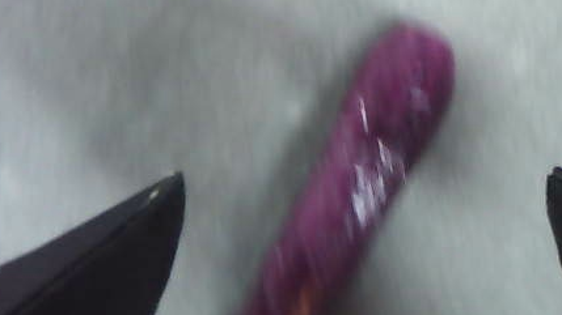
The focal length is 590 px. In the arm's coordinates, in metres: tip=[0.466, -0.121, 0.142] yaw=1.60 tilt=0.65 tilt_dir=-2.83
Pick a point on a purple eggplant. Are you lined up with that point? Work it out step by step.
Purple eggplant: at (397, 101)
Spot straight below the gripper: (430, 207)
Error right in the picture ≈ -0.008 m
Error up in the picture ≈ 0.038 m
Picture right, in the arm's axes = (cos(yaw), sin(yaw)) = (cos(1.60), sin(1.60)) = (-0.029, 1.000)
Picture up, in the arm's axes = (-sin(yaw), cos(yaw)) = (-1.000, -0.029)
Move = error right · picture right + error up · picture up = -0.008 · (-0.029, 1.000) + 0.038 · (-1.000, -0.029) = (-0.038, -0.009) m
Target = tip + move = (0.466, -0.121) + (-0.038, -0.009) = (0.428, -0.130) m
Distance to move = √((-0.038)² + (-0.009)²) = 0.039 m
Lined up (within 0.02 m)? 0.039 ≥ 0.02, so no
